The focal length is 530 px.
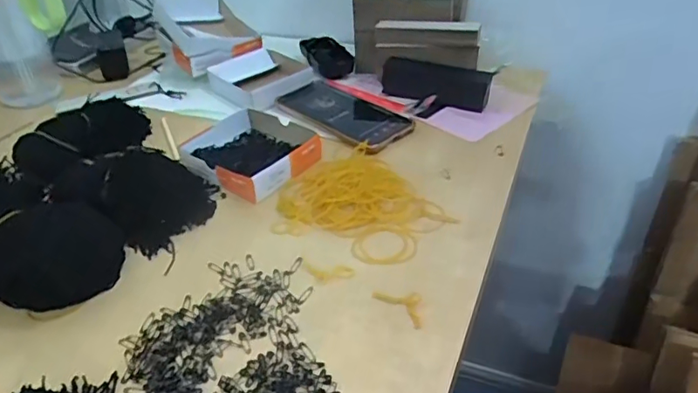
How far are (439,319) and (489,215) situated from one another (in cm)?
13.9

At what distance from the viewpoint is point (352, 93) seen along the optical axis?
0.682 meters

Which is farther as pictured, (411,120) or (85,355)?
(411,120)

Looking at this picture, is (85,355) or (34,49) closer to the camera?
(85,355)

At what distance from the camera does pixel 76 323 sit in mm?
395

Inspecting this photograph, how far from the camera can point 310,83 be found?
709mm

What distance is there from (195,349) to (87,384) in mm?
69

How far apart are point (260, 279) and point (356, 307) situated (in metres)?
0.082

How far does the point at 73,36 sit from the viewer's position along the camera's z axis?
2.806 ft

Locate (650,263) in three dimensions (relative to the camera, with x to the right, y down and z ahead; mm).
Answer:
(452, 100, 799)

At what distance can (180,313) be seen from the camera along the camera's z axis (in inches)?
15.62

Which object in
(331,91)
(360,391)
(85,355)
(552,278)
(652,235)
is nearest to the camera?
(360,391)

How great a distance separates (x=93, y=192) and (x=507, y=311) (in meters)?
0.786

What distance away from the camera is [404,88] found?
0.673m

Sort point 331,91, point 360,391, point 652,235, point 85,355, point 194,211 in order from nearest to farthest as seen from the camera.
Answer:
point 360,391 < point 85,355 < point 194,211 < point 331,91 < point 652,235

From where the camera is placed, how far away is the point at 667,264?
0.740 meters

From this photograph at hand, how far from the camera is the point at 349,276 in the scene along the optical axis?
1.371 ft

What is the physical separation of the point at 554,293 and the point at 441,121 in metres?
0.513

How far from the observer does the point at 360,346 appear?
361 mm

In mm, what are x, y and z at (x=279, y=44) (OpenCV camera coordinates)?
(-127, -277, 975)

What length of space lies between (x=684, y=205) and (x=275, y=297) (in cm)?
58.6

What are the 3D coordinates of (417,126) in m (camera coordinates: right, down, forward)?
(0.078, -0.080, 0.610)

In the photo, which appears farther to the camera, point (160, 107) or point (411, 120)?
point (160, 107)
